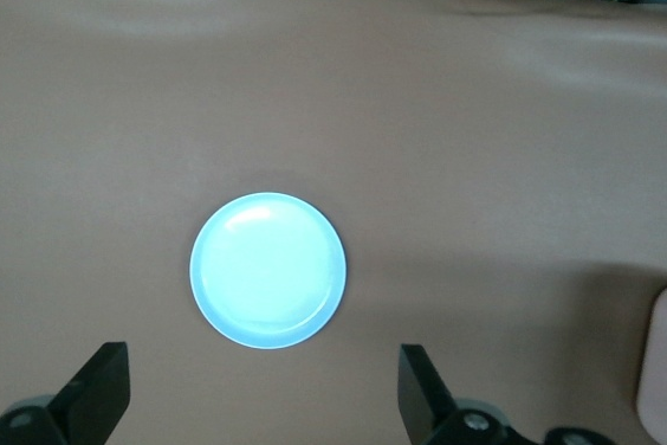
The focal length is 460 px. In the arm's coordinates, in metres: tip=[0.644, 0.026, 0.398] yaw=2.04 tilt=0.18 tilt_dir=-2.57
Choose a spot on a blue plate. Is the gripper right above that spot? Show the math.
Blue plate: at (269, 265)
Spot straight below the gripper: (291, 277)
Error right in the picture: about -0.028 m
Error up in the picture: about 0.016 m
Picture right, in the arm's axes = (cos(yaw), sin(yaw)) = (cos(2.04), sin(2.04)) = (-0.452, 0.892)
Picture up, in the arm's axes = (-sin(yaw), cos(yaw)) = (-0.892, -0.452)
Move = error right * picture right + error up * picture up = -0.028 * (-0.452, 0.892) + 0.016 * (-0.892, -0.452) = (-0.002, -0.032) m
Goal = tip + move = (0.644, 0.026) + (-0.002, -0.032) = (0.642, -0.006) m
Length of the move = sqrt((-0.002)^2 + (-0.032)^2) = 0.032 m
Lined up (within 0.02 m)? 0.032 >= 0.02, so no
